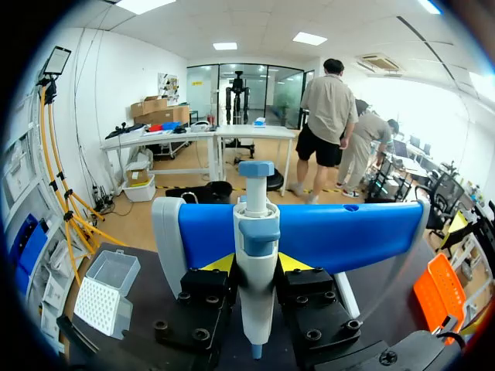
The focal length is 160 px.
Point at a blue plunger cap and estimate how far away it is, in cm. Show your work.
Pixel: (257, 168)
Opposite edges: (239, 169), (273, 169)
Apparent size = 273 - 239 = 34 px
Actual size ≈ 1.9 cm
Distance from the camera = focal length · actual size / apparent size = 160 · 1.9 / 34 = 8.9 cm
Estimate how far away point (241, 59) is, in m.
3.982
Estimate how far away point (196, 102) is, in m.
4.710
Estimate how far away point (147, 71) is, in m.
2.116
